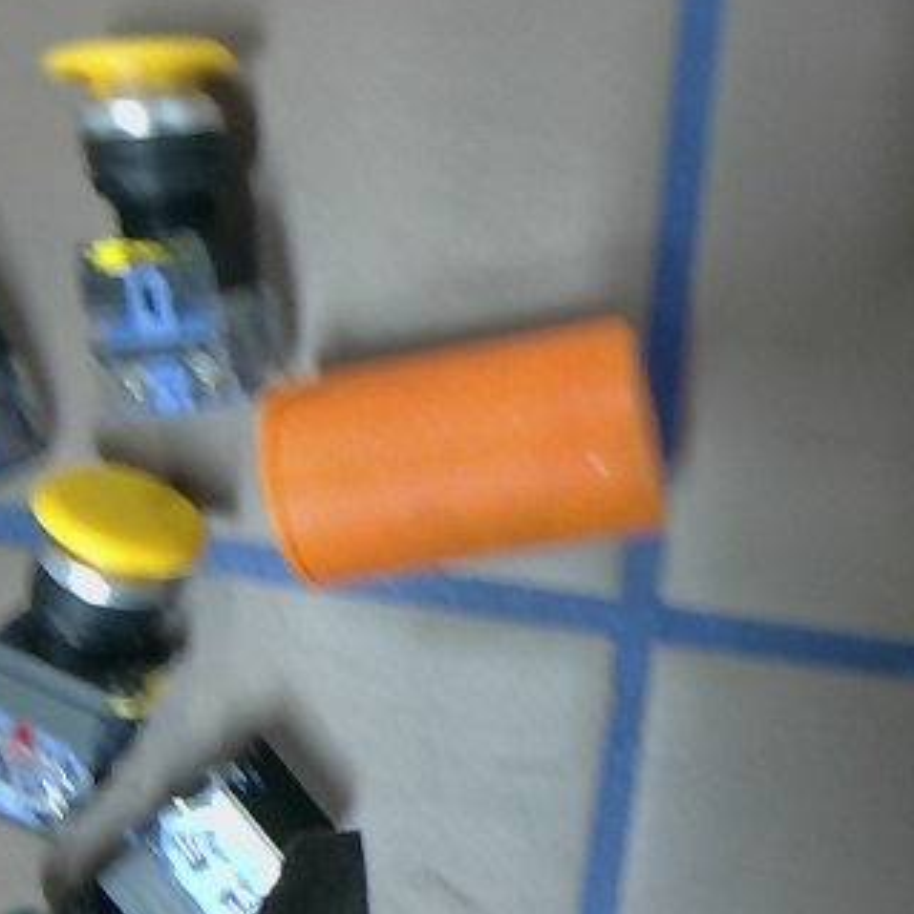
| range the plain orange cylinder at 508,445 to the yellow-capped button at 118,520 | 9.3 cm |
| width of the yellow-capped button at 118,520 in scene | 3.8 cm |
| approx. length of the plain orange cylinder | 8.4 cm |
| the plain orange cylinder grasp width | 4.5 cm |
